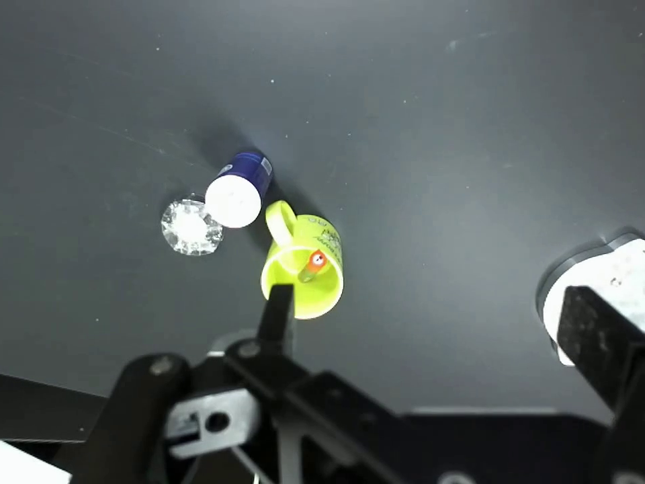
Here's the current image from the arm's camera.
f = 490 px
d(the spot at pixel (x=307, y=457), the mug located at (x=313, y=231)) (cm): 45.2
true distance the spot at pixel (x=425, y=345) to the spot at pixel (x=486, y=324) (cm): 8.6
the mug located at (x=313, y=231) range from camera (cm): 54.8
line length the spot at pixel (x=103, y=290) to the spot at pixel (x=500, y=281) (cm): 51.0
the spot at pixel (x=447, y=305) depth beyond the spot at pixel (x=432, y=64) (cm): 12.2
nearer the camera, the spot at pixel (x=307, y=457) or the spot at pixel (x=486, y=324): spot at pixel (x=307, y=457)
